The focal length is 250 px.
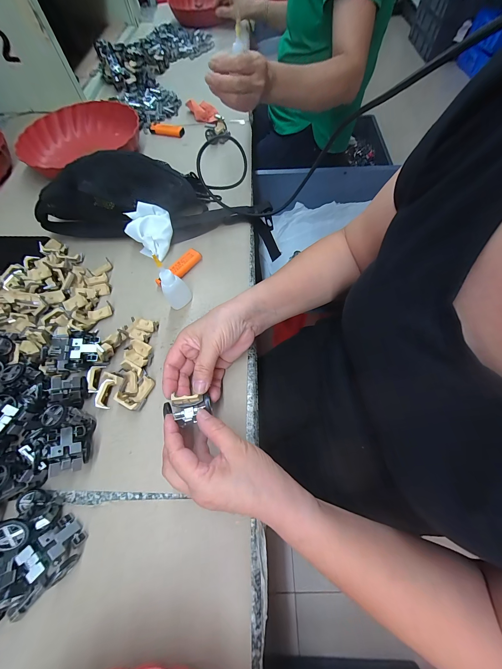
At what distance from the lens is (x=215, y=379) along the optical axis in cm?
30.6

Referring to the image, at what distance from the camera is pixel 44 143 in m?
0.575

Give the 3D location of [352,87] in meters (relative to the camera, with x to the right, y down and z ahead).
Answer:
(0.224, -0.545, 0.558)

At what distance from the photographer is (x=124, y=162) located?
39.6 centimetres

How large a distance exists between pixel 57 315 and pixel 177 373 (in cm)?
22.6

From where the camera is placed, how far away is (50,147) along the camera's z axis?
0.585 m

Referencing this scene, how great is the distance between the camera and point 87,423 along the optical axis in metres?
0.303

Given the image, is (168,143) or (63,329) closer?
(63,329)

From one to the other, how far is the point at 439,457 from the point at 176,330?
31.0 cm

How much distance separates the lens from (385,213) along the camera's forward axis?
279 mm

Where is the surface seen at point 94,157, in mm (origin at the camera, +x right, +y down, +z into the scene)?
(-246, -279, 399)

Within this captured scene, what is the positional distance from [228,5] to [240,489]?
1342 millimetres

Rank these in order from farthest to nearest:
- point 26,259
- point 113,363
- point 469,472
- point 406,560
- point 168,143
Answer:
point 168,143, point 26,259, point 113,363, point 406,560, point 469,472

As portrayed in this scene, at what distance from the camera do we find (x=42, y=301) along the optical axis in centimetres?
35.3

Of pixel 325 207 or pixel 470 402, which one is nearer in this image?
pixel 470 402

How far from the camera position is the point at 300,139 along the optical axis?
74.7cm

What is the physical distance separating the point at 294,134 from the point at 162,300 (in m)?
0.706

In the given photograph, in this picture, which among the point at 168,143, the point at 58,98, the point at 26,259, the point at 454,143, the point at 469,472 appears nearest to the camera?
the point at 469,472

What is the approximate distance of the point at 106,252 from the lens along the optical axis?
16.99 inches

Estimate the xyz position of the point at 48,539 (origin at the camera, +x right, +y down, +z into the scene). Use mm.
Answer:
(-194, 196, 243)

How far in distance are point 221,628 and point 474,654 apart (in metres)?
0.191

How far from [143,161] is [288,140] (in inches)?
22.04

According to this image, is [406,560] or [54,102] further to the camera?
[54,102]
